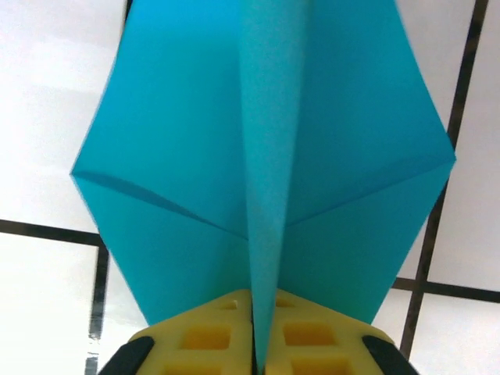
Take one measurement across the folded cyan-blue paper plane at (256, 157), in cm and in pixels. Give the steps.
Real span ≈ 10.1 cm
Opposite edges: (102, 102), (424, 218)
Span in the image = √((424 - 102)² + (218 - 102)²) = 342 px
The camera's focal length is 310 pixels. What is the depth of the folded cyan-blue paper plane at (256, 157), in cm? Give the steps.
Depth = focal length × real span / span in the image = 310 × 10.1 / 342 = 9.2 cm
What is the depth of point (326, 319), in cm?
7.0
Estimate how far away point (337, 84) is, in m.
0.088
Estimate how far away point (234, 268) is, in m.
0.092
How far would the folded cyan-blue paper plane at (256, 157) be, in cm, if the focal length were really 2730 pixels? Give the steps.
Depth = focal length × real span / span in the image = 2730 × 10.1 / 342 = 80.6 cm
